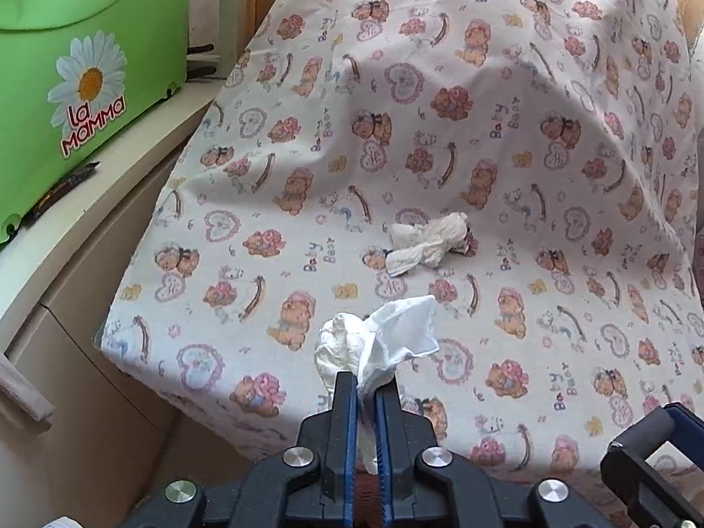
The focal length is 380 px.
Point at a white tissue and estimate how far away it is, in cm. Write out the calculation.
Location: (425, 245)
Endpoints: (394, 250), (465, 236)
Size in the image = √((465 − 394)² + (250 − 236)²) = 72 px
Real size ≈ 5.9 cm
Distance from the camera = focal length × real size / size in the image = 380 × 5.9 / 72 = 31.1 cm
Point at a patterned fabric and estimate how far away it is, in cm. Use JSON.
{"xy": [480, 48], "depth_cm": 25.5}
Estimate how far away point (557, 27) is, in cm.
25.7
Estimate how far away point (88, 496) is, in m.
0.324
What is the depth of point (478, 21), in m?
0.250
